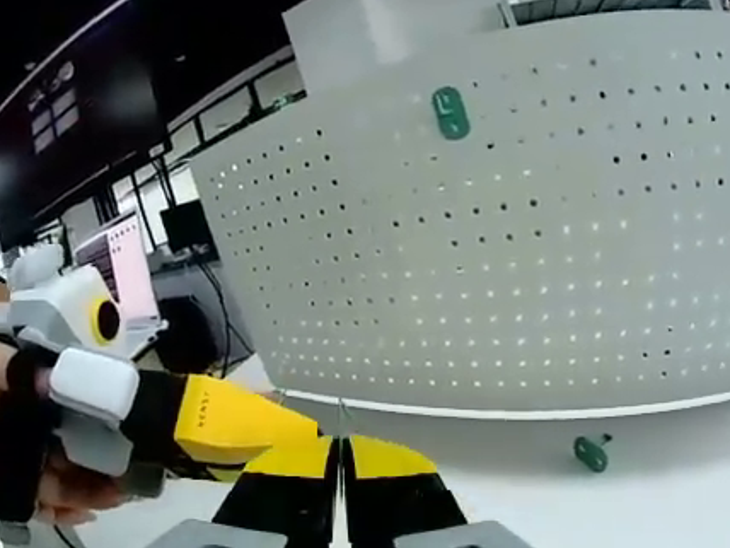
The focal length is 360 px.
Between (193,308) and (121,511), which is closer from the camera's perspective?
(121,511)

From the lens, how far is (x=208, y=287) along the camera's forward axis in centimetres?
242.1

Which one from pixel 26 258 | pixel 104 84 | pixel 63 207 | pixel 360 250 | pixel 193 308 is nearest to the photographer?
pixel 26 258

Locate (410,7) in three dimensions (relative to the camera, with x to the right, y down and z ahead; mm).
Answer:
(406, -2108, 2286)

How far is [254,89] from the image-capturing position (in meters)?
3.642

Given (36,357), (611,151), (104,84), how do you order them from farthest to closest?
(104,84) → (611,151) → (36,357)

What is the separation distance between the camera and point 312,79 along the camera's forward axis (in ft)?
8.757

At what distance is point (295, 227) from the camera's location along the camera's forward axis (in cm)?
39.1

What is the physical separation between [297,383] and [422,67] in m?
0.433

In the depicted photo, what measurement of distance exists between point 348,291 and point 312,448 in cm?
29.6

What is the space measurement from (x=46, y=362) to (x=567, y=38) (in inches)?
14.59

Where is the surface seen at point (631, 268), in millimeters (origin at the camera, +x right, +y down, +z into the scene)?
(229, -3, 246)

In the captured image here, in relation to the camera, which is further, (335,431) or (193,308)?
(193,308)

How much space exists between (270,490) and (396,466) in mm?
34

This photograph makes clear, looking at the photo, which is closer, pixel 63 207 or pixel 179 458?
pixel 179 458

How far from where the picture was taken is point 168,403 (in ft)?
0.331

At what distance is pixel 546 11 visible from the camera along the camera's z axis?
66.83 inches

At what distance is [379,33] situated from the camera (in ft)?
7.837

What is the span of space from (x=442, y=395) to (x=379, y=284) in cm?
14.8

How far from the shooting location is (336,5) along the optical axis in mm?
2349

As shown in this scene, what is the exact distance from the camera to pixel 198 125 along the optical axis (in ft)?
13.642

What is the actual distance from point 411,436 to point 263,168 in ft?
1.132

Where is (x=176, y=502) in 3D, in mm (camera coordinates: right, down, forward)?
(-221, 280, 327)
